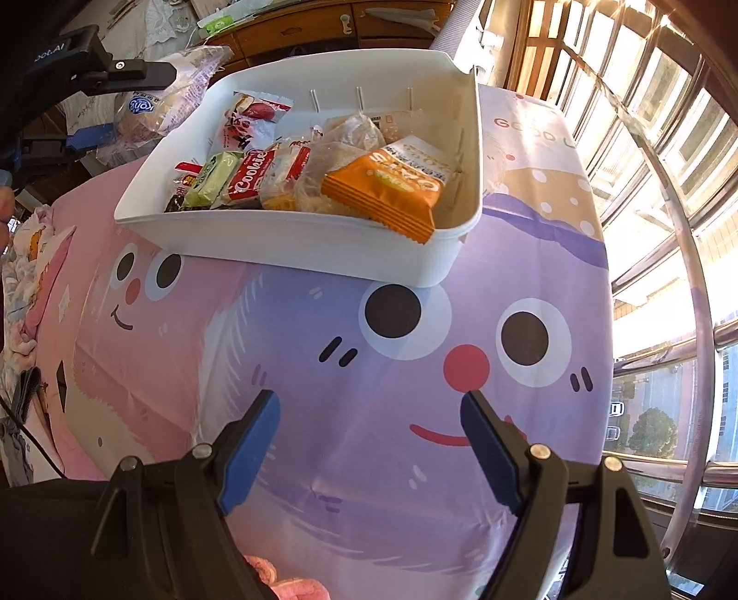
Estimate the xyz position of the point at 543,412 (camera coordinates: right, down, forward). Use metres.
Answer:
(0.123, 0.067, 0.166)

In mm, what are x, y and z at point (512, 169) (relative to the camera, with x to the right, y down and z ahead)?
(142, -148, 228)

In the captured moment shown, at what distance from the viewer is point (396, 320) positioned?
19.9 centimetres

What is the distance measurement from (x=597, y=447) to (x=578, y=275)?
0.14 metres

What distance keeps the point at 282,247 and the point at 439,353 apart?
0.13 meters

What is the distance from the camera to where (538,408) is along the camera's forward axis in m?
0.17

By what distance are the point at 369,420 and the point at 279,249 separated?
0.429ft

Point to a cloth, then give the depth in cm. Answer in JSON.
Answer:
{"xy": [322, 415], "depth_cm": 18.6}

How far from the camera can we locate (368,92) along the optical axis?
249mm

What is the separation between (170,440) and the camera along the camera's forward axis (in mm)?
193

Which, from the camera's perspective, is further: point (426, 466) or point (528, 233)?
point (528, 233)

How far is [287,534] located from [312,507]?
0.118ft

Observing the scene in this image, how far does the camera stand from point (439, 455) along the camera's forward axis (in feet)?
0.55

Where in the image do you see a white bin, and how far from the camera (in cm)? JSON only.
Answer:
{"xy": [294, 239], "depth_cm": 15.9}

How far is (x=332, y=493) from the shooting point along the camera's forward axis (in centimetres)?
16.9

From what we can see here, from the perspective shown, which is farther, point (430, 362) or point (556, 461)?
point (430, 362)

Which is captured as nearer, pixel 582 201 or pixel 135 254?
pixel 582 201

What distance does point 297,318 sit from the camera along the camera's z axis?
0.686ft

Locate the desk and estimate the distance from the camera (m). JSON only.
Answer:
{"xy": [322, 369], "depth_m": 0.196}

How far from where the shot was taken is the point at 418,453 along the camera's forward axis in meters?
0.17
